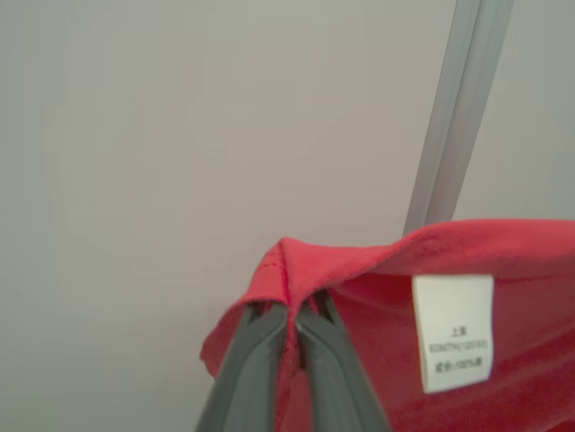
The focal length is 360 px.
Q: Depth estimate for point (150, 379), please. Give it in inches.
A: 14.7
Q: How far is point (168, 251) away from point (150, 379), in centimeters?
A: 15.6
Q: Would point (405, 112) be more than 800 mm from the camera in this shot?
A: no
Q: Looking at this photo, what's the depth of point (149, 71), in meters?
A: 0.280
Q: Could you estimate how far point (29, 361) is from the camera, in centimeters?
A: 32.6
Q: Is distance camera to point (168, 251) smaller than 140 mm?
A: no
